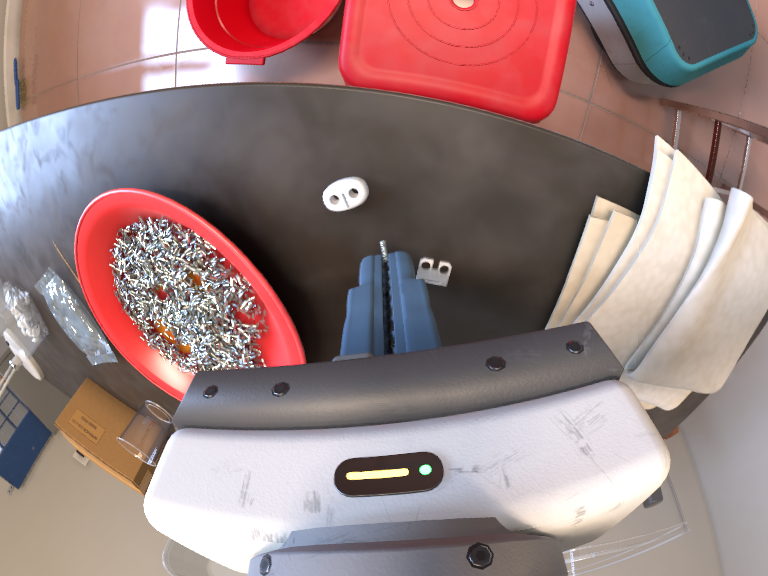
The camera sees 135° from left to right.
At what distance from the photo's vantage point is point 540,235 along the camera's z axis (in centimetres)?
15.6

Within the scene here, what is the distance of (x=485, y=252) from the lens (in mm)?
167

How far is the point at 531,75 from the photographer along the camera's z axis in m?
0.326

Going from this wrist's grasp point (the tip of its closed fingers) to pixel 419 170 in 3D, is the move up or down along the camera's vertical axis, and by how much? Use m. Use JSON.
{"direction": "up", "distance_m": 0.047}

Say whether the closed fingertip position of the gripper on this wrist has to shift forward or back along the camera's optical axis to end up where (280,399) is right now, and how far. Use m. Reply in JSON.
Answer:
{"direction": "back", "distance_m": 0.094}

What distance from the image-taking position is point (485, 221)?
0.157 metres

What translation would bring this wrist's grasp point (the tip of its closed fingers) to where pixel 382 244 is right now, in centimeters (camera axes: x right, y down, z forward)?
(-0.3, -1.2, -0.8)

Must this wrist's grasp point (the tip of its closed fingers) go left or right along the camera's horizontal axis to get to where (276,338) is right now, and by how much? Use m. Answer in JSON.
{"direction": "left", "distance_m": 0.076}

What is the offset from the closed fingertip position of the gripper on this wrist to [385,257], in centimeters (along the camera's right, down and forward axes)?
(-0.1, -0.6, -0.5)

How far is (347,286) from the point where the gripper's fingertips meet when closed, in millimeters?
37

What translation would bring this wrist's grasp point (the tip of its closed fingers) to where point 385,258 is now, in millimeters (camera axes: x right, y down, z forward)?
(-1, -6, -7)

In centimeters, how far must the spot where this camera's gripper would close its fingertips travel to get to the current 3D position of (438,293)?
3.9

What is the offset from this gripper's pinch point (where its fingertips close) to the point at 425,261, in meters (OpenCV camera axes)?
(0.020, -0.006, 0.009)

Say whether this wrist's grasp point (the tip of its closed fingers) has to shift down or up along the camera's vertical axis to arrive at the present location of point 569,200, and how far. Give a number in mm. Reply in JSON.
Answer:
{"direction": "up", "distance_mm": 36}

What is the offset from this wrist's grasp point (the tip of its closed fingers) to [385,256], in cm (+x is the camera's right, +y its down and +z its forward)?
(-0.1, -0.7, -0.7)

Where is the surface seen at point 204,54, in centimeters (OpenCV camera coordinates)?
(-52.7, -68.6, 68.1)

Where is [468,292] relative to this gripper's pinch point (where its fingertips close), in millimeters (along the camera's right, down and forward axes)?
(47, 11, 19)
